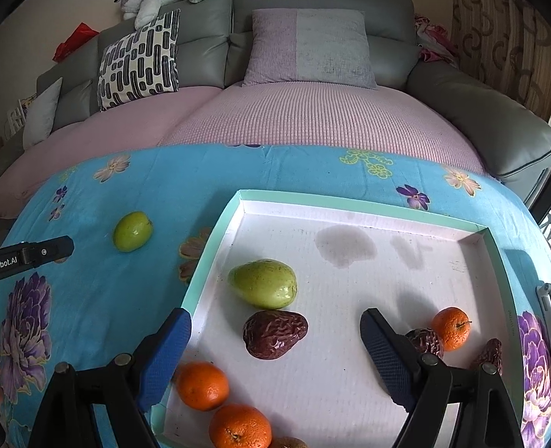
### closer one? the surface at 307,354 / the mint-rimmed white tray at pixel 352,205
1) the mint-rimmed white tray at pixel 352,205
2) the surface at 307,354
2) the surface at 307,354

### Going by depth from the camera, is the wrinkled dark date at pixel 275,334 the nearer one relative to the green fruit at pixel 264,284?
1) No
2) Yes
2) Yes

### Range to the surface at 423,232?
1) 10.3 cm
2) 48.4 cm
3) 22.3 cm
3) 22.3 cm

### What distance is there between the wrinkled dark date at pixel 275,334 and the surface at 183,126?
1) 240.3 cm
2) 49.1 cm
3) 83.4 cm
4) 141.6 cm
2) 49.1 cm

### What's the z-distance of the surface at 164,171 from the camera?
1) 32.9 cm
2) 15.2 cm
1) 32.9 cm

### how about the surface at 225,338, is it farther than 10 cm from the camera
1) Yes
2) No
1) Yes

